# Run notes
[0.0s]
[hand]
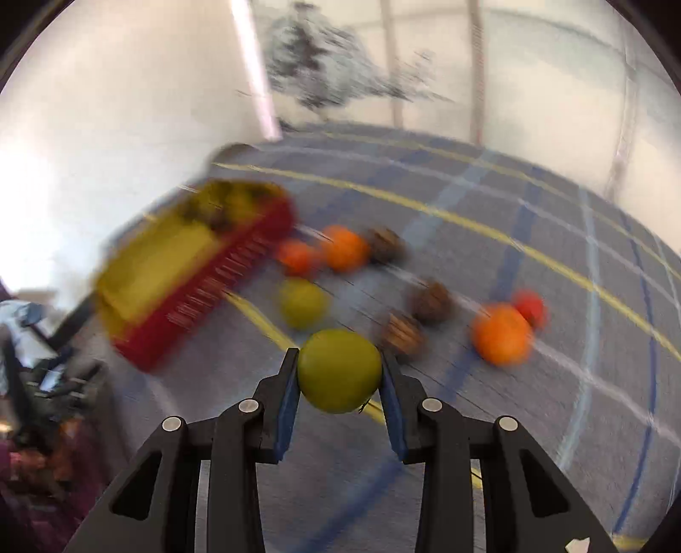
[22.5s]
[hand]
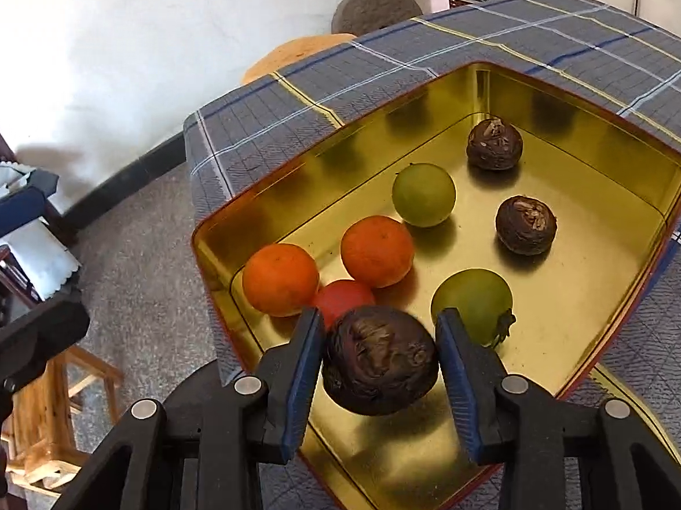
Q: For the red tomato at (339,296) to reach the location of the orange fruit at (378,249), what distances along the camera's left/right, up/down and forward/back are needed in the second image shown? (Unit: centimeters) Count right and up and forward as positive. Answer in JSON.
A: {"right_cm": 1.7, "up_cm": 2.1, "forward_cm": 1.2}
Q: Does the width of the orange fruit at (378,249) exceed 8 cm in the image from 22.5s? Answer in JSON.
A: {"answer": false}
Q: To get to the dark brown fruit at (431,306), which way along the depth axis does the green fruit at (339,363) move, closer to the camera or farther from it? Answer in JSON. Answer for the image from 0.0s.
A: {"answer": "farther"}
